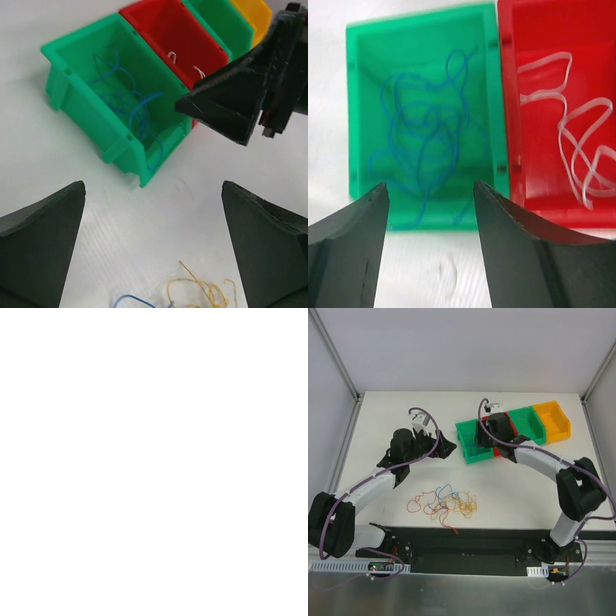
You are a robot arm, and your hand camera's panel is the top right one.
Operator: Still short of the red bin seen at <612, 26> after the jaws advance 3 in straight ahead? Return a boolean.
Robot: True
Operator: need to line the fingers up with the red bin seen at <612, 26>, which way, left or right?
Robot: right
